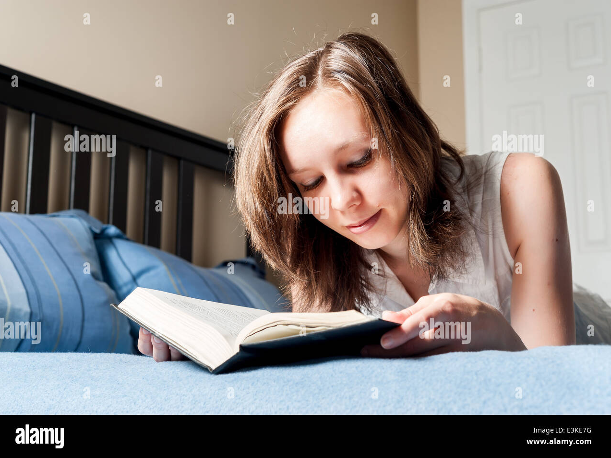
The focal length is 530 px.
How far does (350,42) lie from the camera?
0.97 m

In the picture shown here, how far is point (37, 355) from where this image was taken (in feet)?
2.32

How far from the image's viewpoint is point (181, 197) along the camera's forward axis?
5.96ft

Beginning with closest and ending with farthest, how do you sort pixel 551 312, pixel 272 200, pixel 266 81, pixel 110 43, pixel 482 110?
pixel 551 312, pixel 272 200, pixel 110 43, pixel 266 81, pixel 482 110

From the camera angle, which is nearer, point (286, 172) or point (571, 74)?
point (286, 172)

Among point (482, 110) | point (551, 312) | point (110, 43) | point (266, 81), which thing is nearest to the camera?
point (551, 312)

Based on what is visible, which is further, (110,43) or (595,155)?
(595,155)

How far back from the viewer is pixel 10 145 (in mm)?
1401

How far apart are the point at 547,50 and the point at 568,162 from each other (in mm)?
581

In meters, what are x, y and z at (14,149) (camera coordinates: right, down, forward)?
(-0.78, -0.21, 1.41)

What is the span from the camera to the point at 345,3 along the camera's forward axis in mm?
2759

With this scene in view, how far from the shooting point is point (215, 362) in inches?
19.4

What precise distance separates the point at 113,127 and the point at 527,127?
6.46 ft

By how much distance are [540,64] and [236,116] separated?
157 centimetres

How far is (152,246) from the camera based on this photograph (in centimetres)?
171

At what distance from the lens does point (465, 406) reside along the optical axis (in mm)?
351

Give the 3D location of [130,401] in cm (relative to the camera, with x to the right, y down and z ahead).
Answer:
(-14, 14, 43)

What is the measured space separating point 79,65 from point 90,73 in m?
0.04

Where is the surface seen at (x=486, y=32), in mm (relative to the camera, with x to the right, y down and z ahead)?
(952, -1036, 2773)

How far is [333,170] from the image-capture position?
84 cm

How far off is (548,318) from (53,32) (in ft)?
4.85

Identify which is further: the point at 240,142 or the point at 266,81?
the point at 266,81

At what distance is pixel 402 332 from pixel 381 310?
0.65 meters
